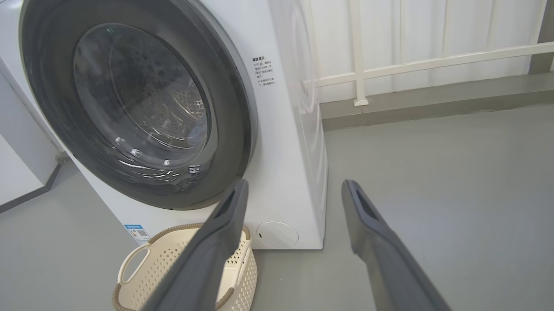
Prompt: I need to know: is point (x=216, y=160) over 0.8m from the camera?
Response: nope

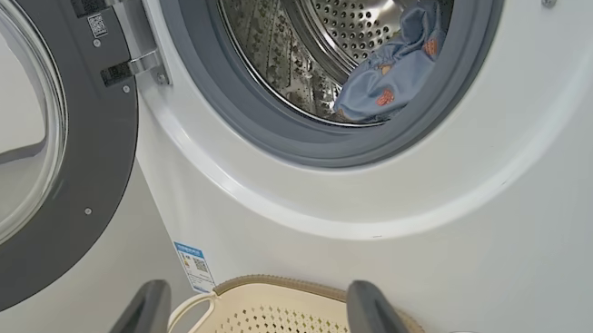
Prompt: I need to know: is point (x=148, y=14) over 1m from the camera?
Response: nope

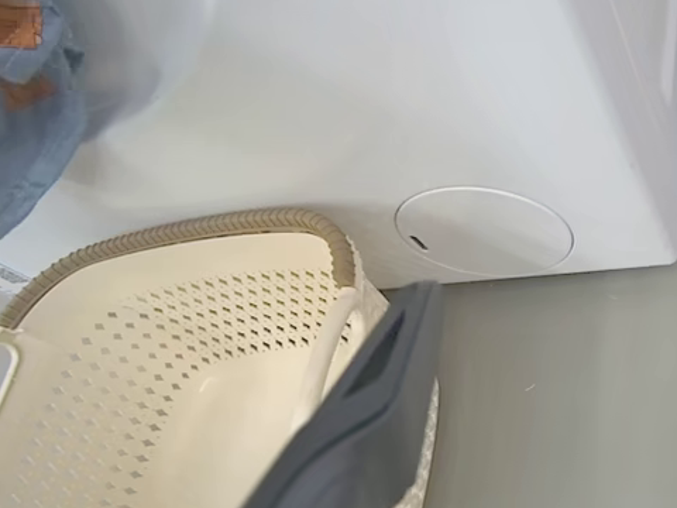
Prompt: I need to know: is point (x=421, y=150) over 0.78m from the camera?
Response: nope

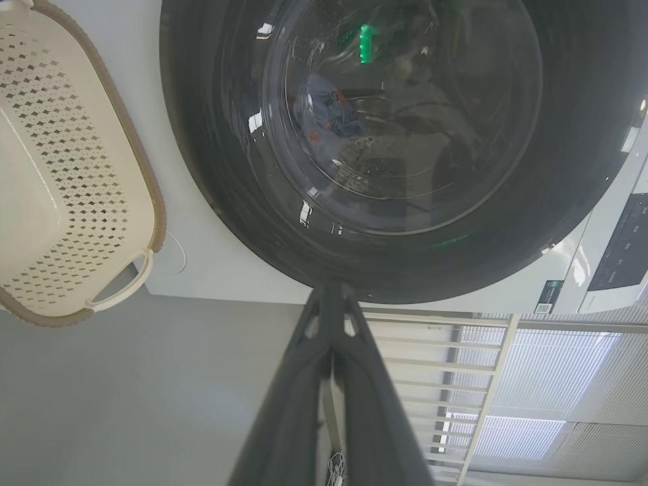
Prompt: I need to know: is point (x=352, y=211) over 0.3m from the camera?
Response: yep

